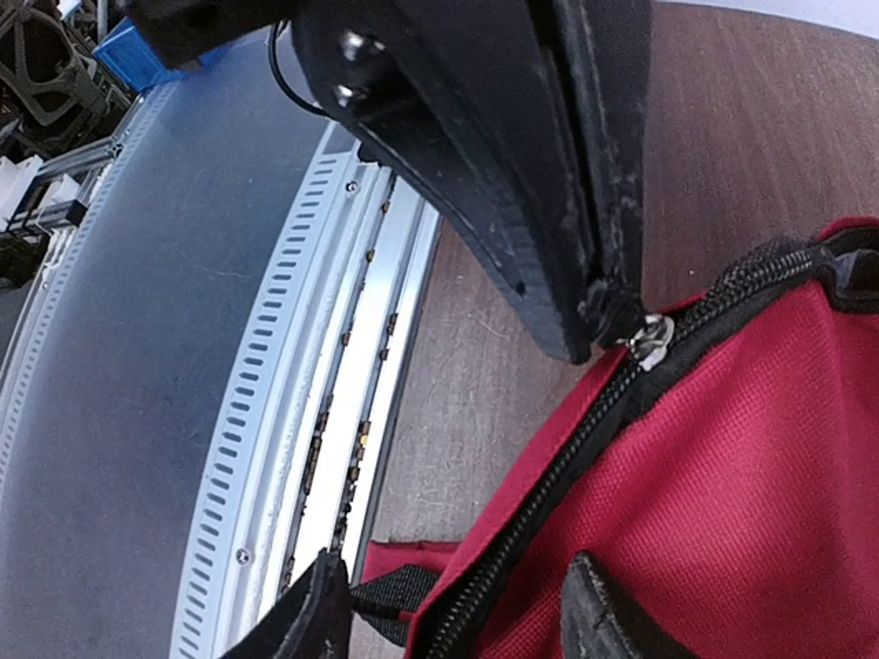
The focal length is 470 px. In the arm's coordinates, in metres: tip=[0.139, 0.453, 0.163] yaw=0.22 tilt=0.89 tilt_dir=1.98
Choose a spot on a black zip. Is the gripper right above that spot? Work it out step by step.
Black zip: pixel (456, 617)
Where the gripper would land: (453, 575)
Offset right in the picture ≈ 0.003 m
Offset up in the picture ≈ -0.008 m
Picture right, in the arm's axes = (cos(yaw), sin(yaw)) = (cos(0.22), sin(0.22)) = (0.976, 0.218)
Picture up, in the arm's axes = (-sin(yaw), cos(yaw)) = (-0.218, 0.976)
Move = offset right * picture right + offset up * picture up = 0.003 * (0.976, 0.218) + (-0.008) * (-0.218, 0.976) = (0.005, -0.007) m
New position = tip + move = (0.139, 0.453) + (0.005, -0.007) = (0.144, 0.446) m
Length of the move = sqrt(0.005^2 + (-0.007)^2) = 0.009 m
Lined up (within 0.02 m)? 0.009 < 0.02, so yes
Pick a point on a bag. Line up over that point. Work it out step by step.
Bag: pixel (688, 514)
Where the gripper would land: (453, 575)
Offset right in the picture ≈ 0.052 m
Offset up in the picture ≈ 0.009 m
Picture right, in the arm's axes = (cos(yaw), sin(yaw)) = (cos(0.22), sin(0.22)) = (0.976, 0.218)
Picture up, in the arm's axes = (-sin(yaw), cos(yaw)) = (-0.218, 0.976)
Move = offset right * picture right + offset up * picture up = 0.052 * (0.976, 0.218) + 0.009 * (-0.218, 0.976) = (0.049, 0.020) m
New position = tip + move = (0.139, 0.453) + (0.049, 0.020) = (0.188, 0.473) m
Length of the move = sqrt(0.049^2 + 0.020^2) = 0.053 m
Already lined up (within 0.02 m)? 0.053 >= 0.02, so no
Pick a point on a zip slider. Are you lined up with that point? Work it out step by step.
Zip slider: pixel (648, 346)
Where the gripper would land: (453, 575)
Offset right in the picture ≈ 0.044 m
Offset up in the picture ≈ 0.040 m
Picture right, in the arm's axes = (cos(yaw), sin(yaw)) = (cos(0.22), sin(0.22)) = (0.976, 0.218)
Picture up, in the arm's axes = (-sin(yaw), cos(yaw)) = (-0.218, 0.976)
Move = offset right * picture right + offset up * picture up = 0.044 * (0.976, 0.218) + 0.040 * (-0.218, 0.976) = (0.034, 0.049) m
New position = tip + move = (0.139, 0.453) + (0.034, 0.049) = (0.173, 0.502) m
Length of the move = sqrt(0.034^2 + 0.049^2) = 0.060 m
Lined up (within 0.02 m)? 0.060 >= 0.02, so no
